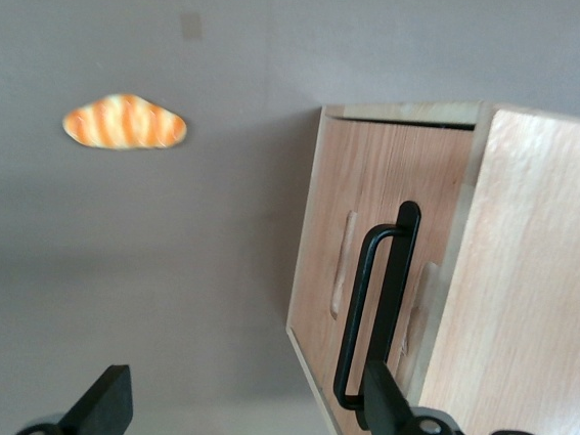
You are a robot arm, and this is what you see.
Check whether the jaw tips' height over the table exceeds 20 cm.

yep

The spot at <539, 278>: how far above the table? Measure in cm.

33.1

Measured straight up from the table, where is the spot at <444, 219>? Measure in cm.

30.5

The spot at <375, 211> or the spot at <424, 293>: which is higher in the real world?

spot at <424, 293>

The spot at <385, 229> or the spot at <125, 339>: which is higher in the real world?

spot at <385, 229>

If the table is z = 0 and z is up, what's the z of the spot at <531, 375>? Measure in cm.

33.1

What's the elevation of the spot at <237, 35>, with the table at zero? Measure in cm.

0.0

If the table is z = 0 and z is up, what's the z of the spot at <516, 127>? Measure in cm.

33.1

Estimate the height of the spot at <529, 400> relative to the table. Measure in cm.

33.1

